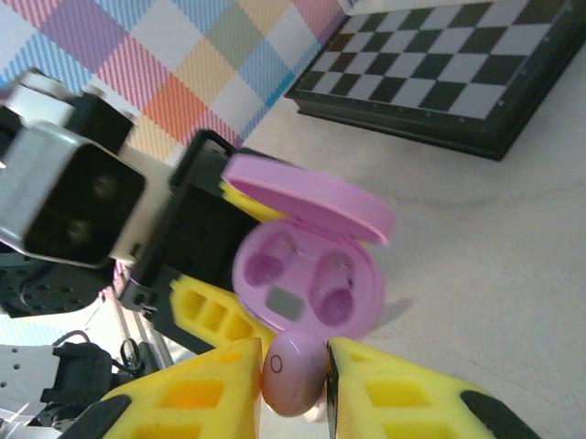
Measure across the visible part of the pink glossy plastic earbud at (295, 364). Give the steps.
Real span ≈ 2.0 cm
Endpoints: (291, 416), (299, 330)
Span in pixels = √((299 - 291)² + (416 - 330)²) = 86 px
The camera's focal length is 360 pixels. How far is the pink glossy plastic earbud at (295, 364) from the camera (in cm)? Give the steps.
Depth = focal length · real span / span in pixels = 360 · 2.0 / 86 = 8.4 cm
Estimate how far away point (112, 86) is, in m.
0.588
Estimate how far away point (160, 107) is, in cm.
64.0
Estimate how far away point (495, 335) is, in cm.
28.9
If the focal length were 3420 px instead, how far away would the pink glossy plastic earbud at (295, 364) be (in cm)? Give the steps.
Depth = focal length · real span / span in pixels = 3420 · 2.0 / 86 = 79.5 cm
